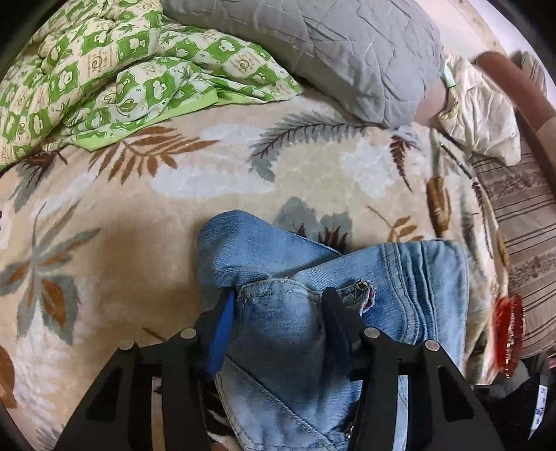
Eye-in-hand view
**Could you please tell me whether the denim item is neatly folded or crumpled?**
Crumpled

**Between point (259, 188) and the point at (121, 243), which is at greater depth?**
Point (259, 188)

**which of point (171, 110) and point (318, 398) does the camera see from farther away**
Point (171, 110)

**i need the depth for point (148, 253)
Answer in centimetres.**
14.8 centimeters

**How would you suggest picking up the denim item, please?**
Pinch a raised fold firmly, then lift slowly

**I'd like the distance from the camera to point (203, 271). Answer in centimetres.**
12.9 centimeters

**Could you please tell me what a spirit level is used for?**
Checking whether a surface is level or plumb

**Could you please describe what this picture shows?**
Black gripper fingers are at a crumpled blue denim item lying on a beige leaf-patterned fabric, with green patterned, grey and other cloths around it.

